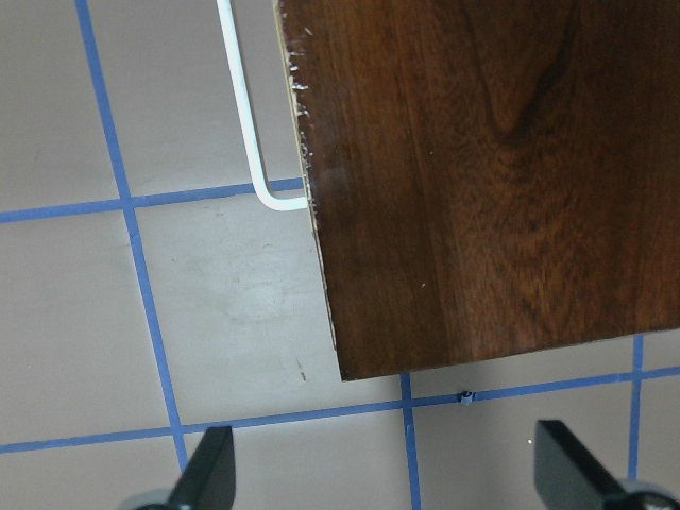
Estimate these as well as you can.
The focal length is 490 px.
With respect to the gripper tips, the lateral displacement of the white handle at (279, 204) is 5.2 cm left.
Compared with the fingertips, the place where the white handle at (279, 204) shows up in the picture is higher.
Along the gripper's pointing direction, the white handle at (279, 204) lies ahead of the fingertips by 15.0 cm.
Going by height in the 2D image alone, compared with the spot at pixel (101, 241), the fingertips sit lower.
